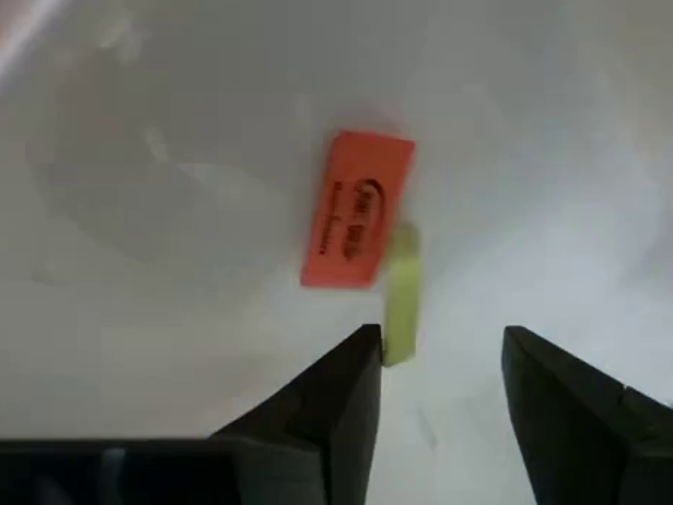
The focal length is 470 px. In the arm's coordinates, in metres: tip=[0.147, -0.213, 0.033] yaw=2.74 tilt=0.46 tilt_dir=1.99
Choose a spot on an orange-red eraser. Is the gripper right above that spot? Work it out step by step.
Orange-red eraser: at (358, 209)
Spot straight below the gripper: (395, 253)
Gap right in the image ≈ -0.010 m
Gap up in the image ≈ 0.018 m
Image right, in the arm's axes = (cos(yaw), sin(yaw)) = (cos(2.74), sin(2.74)) = (-0.920, 0.391)
Image up, in the arm's axes = (-sin(yaw), cos(yaw)) = (-0.391, -0.920)
Move = gap right * image right + gap up * image up = -0.010 * (-0.920, 0.391) + 0.018 * (-0.391, -0.920) = (0.002, -0.020) m
New position = tip + move = (0.147, -0.213) + (0.002, -0.020) = (0.149, -0.233) m
Length of the move = sqrt(0.002^2 + (-0.020)^2) = 0.02010 m
Lined up (within 0.02 m)? 0.02010 >= 0.02, so no
